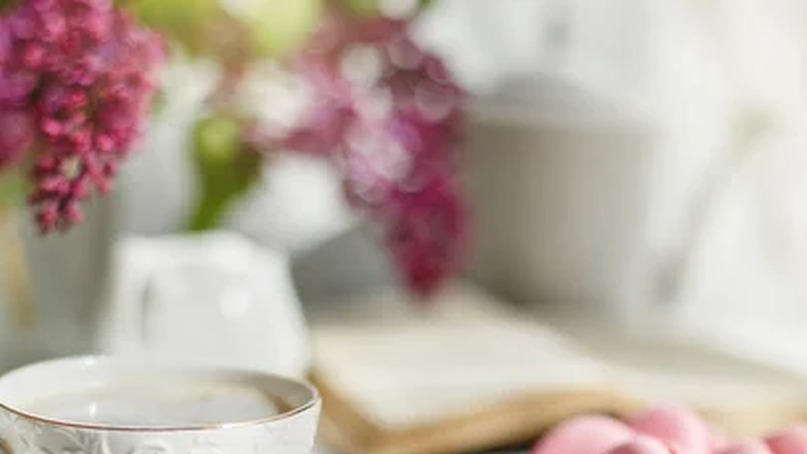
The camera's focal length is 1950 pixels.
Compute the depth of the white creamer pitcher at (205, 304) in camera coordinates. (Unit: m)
The white creamer pitcher at (205, 304) sits about 0.819 metres away.
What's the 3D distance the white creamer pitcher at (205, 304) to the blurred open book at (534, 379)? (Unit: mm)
145 millimetres
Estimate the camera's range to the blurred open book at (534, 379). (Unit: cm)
83.5 centimetres.
